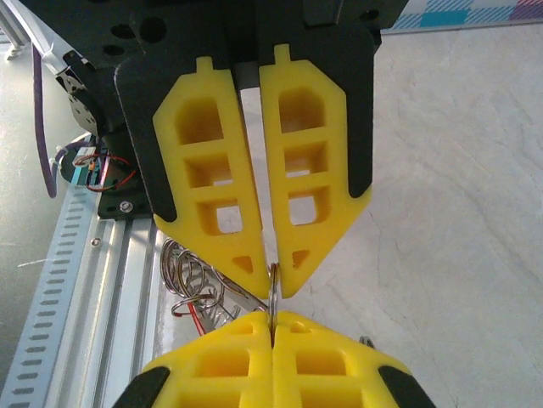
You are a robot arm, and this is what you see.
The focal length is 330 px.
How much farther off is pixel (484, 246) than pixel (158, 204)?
26.1 cm farther.
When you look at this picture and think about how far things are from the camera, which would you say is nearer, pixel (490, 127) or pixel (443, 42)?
Pixel (490, 127) is closer.
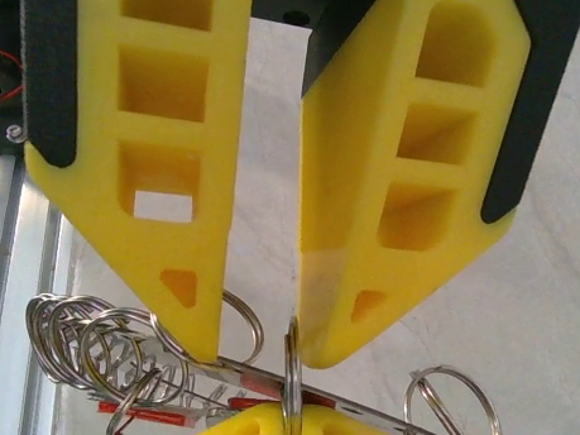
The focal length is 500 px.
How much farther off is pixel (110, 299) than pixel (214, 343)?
25.1 cm farther.
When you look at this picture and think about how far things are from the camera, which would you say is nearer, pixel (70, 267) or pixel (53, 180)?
Pixel (53, 180) is closer.
